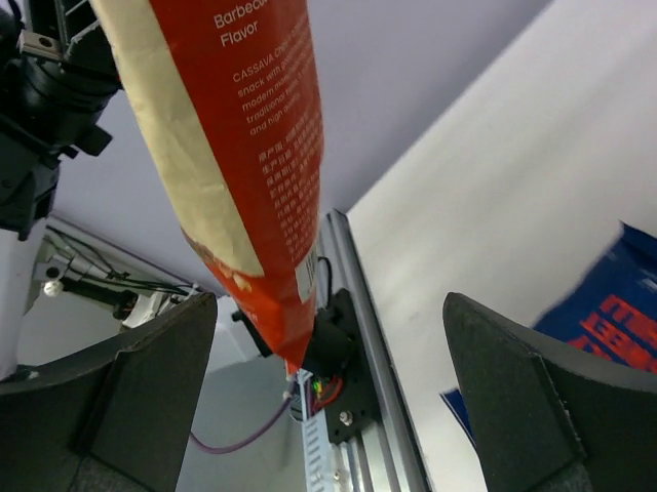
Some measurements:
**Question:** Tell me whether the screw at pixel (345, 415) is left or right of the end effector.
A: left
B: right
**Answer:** B

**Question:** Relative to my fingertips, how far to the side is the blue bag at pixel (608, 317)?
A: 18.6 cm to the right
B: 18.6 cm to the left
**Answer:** A

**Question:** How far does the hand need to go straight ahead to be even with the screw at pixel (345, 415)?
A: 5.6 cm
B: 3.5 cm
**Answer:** A

